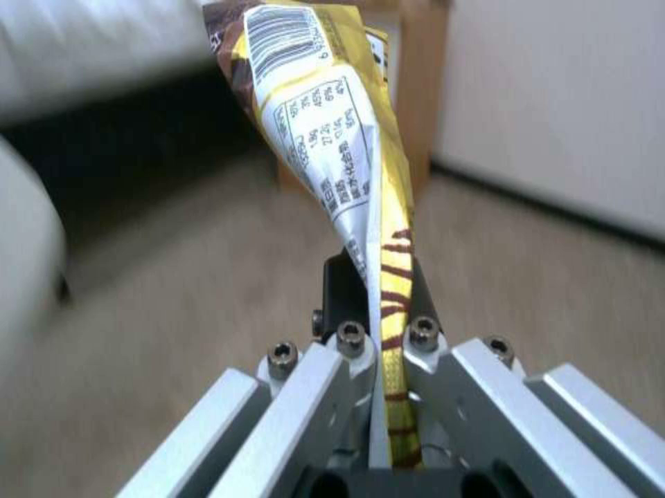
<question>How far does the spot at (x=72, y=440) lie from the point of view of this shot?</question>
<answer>57.1 centimeters, roughly.</answer>
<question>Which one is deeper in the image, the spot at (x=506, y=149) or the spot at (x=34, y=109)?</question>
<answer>Farther: the spot at (x=506, y=149)</answer>
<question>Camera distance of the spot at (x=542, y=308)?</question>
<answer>Its depth is about 81.1 centimeters.</answer>
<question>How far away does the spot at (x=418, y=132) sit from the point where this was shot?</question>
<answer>It's 93.0 centimeters away.</answer>
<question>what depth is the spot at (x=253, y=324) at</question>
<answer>Its depth is about 75.9 centimeters.</answer>
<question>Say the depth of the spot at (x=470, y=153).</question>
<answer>Roughly 111.1 centimeters from the viewpoint.</answer>
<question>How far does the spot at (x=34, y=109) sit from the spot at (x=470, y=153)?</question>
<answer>111.2 centimeters</answer>
